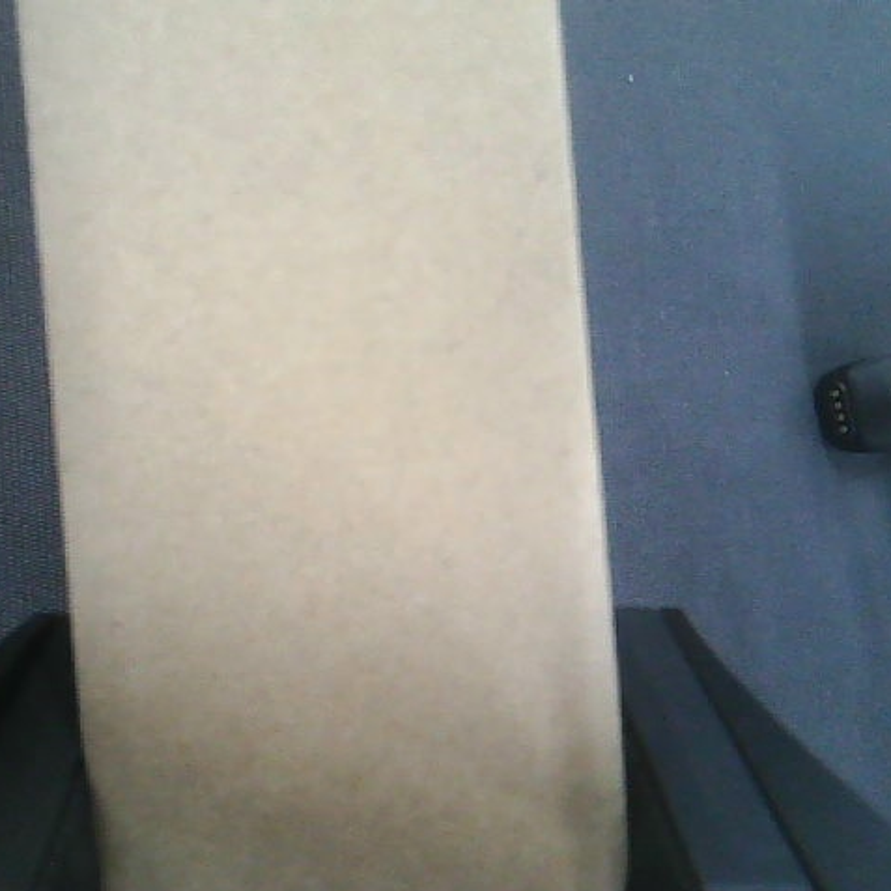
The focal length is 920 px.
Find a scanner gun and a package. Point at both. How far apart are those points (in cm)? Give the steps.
Scanner gun: at (890, 398), depth: about 44.7 cm
Package: at (318, 411), depth: about 7.9 cm
Difference across the image: about 26.1 cm
Depth difference = 44.7 - 7.9 = 36.8 cm
Distance = sqrt(difference across the image^2 + depth difference^2) = sqrt(26.1^2 + 36.8^2) = 45.1 cm
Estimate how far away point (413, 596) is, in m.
0.078
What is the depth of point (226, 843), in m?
0.078
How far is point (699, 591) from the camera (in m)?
0.412
